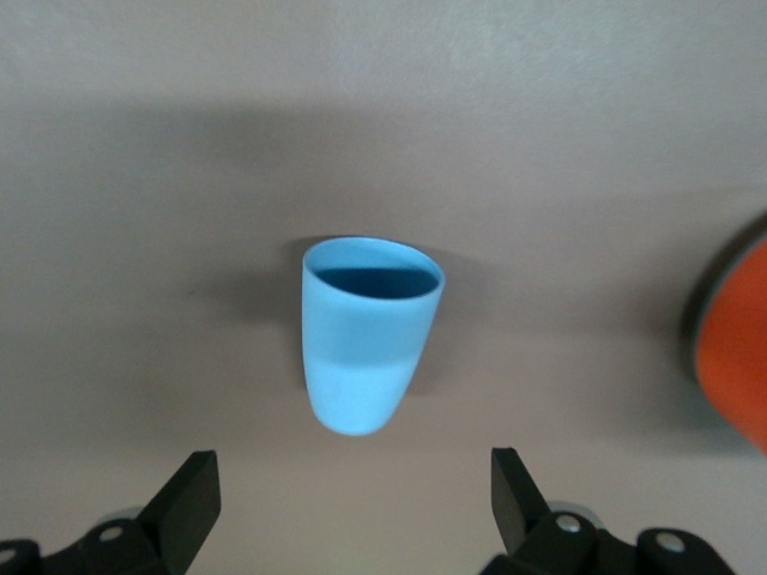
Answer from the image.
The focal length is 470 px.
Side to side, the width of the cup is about seven centimetres.
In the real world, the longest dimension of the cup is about twelve centimetres.
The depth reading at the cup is twenty-five centimetres.
